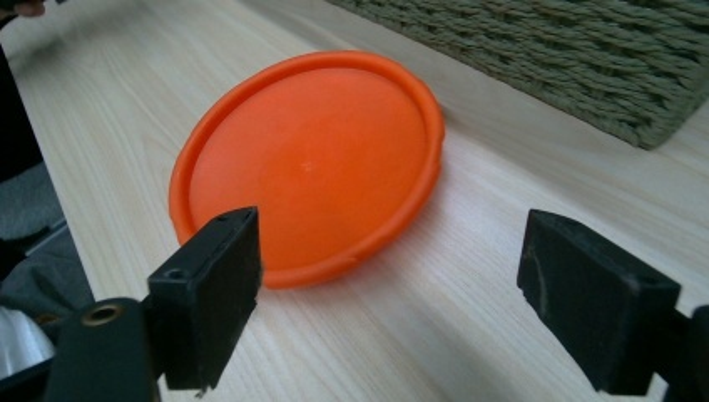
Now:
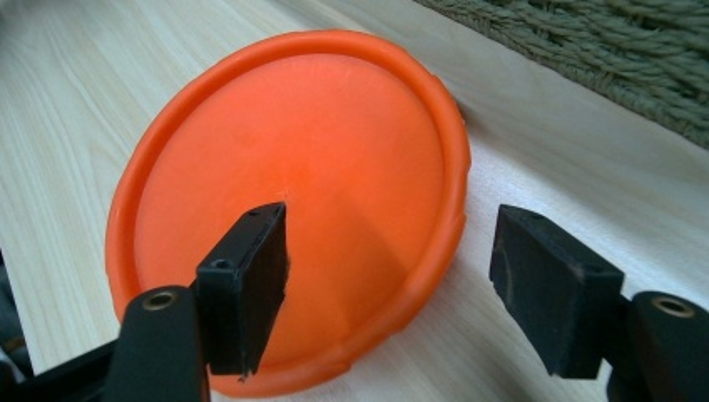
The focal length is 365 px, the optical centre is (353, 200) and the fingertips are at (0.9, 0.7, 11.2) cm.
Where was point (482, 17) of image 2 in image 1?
[455, 46]
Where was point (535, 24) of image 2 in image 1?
[490, 49]
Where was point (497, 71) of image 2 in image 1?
[466, 83]
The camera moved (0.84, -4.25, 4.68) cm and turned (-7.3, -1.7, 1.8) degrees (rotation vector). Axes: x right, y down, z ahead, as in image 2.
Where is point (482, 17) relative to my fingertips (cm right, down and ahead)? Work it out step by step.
Same point in image 1: (455, 46)
Lens distortion: small
Corrected for the turn = (455, 46) rotated by (7.3, 1.7, -1.8) degrees = (468, -18)
Shift in y = -18 - 17 = -35 px
Pixels from centre = -18 - 200 = -218 px
Depth = (focal length * move down - pixels from centre * move ahead) / shift = (365 * (-4.25) - (-218) * 4.68) / (-35) = (-1551.25 - (-1020.24)) / (-35) = -531.01 / (-35) = 15.2 cm
Right of the camera = (x - centre x) * depth / focal length = (482 - 353) * 15.2 / 365 = 5.4 cm
Down from the camera = (y - centre y) * depth / focal length = (17 - 200) * 15.2 / 365 = -7.6 cm
From the fingertips = (right, down, depth) - fingertips = (5.4, -7.6, 15.2) - (0.9, 0.7, 11.2) = (4.5, -8.3, 4.0) cm
Would closing now pinch that exact spot? no
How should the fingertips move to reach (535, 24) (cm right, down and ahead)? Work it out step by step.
Same point in image 1: (490, 49)
Lens distortion: small
Corrected for the turn = (490, 49) rotated by (7.3, 1.7, -1.8) degrees = (506, -16)
Shift in y = -16 - 24 = -40 px
Pixels from centre = -16 - 200 = -216 px
Depth = (focal length * move down - pixels from centre * move ahead) / shift = (365 * (-4.25) - (-216) * 4.68) / (-40) = (-1551.25 - (-1010.88)) / (-40) = -540.37 / (-40) = 13.5 cm
Right of the camera = (x - centre x) * depth / focal length = (535 - 353) * 13.5 / 365 = 6.7 cm
Down from the camera = (y - centre y) * depth / focal length = (24 - 200) * 13.5 / 365 = -6.5 cm
From the fingertips = (right, down, depth) - fingertips = (6.7, -6.5, 13.5) - (0.9, 0.7, 11.2) = (5.8, -7.2, 2.3) cm
Would closing now pinch that exact spot? no
